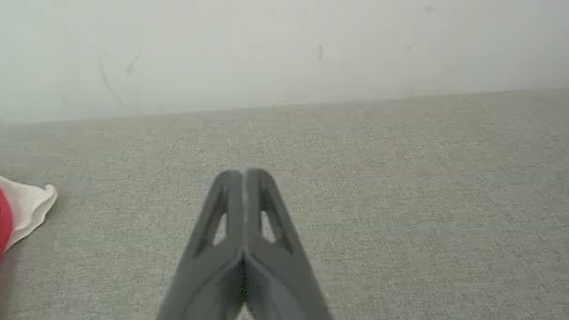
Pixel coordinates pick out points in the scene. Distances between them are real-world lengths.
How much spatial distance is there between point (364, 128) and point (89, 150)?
0.23m

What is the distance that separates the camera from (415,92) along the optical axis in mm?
597

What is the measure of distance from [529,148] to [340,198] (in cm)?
16.4

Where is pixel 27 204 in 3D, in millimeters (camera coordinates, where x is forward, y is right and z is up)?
(314, -177, -31)

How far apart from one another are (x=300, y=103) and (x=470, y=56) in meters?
0.22

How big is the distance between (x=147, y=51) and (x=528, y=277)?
44.1cm

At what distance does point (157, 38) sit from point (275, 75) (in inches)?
5.79

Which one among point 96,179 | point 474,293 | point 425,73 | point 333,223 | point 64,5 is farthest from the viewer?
point 425,73

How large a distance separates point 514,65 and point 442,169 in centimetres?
32.3

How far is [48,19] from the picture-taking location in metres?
0.49

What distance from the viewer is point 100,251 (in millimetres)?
282

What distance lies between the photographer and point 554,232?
0.957 feet

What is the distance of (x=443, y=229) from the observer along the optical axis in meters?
0.29

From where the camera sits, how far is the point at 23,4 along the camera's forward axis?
483 mm

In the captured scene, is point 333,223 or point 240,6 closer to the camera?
point 333,223

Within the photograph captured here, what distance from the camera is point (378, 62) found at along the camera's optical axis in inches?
22.33

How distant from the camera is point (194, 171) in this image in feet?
1.14

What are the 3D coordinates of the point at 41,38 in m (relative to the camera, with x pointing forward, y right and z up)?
(0.509, -0.280, 0.139)

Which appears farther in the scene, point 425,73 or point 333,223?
point 425,73

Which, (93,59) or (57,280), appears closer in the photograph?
(57,280)

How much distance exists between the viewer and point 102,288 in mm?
259

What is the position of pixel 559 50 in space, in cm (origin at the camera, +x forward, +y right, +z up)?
(57.8, 33.9, 13.5)

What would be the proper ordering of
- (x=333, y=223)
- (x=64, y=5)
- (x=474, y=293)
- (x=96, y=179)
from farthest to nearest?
(x=64, y=5), (x=96, y=179), (x=333, y=223), (x=474, y=293)
